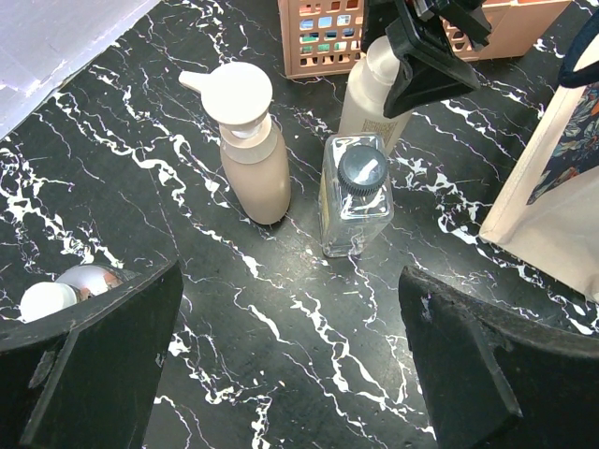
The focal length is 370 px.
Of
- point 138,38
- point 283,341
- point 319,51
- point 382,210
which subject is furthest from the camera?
point 138,38

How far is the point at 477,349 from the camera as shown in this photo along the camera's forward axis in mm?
85

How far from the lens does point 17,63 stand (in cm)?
45.1

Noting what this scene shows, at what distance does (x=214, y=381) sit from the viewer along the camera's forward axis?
1.304ft

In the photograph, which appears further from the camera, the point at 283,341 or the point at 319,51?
the point at 319,51

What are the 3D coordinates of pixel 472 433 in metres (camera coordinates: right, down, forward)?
(0.043, 0.050, 0.087)

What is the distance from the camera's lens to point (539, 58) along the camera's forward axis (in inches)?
18.88

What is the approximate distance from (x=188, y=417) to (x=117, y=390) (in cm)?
34.0

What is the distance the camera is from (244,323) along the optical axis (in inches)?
16.18

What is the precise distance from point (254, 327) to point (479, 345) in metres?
0.35

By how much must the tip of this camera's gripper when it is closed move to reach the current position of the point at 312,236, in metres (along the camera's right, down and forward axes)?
(0.025, -0.008, 0.283)

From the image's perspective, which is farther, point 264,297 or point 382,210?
point 264,297

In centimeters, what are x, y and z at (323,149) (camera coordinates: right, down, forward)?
(3.8, -9.7, 45.8)

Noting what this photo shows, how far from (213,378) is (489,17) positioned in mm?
507

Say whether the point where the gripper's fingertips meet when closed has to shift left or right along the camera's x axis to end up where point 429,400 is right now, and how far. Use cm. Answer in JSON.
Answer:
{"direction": "right", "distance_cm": 4.5}

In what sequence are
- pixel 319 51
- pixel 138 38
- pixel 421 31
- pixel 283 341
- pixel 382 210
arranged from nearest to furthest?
pixel 421 31 → pixel 382 210 → pixel 283 341 → pixel 319 51 → pixel 138 38

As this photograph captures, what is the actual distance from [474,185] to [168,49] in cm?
43.8

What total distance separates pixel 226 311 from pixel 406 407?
0.22 metres

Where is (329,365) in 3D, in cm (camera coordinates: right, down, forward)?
(4.1, 15.0, 39.8)

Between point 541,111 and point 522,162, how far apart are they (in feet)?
0.27

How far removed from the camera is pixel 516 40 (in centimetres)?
45.0

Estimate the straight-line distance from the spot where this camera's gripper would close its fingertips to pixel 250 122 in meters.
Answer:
0.13

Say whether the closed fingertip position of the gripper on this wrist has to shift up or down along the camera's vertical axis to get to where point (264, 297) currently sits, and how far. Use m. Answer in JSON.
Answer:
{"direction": "down", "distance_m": 0.061}

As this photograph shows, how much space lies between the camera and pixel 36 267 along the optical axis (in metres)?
0.43

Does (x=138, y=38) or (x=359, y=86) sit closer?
(x=359, y=86)

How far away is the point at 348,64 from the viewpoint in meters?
0.47

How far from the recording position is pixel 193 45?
19.64 inches
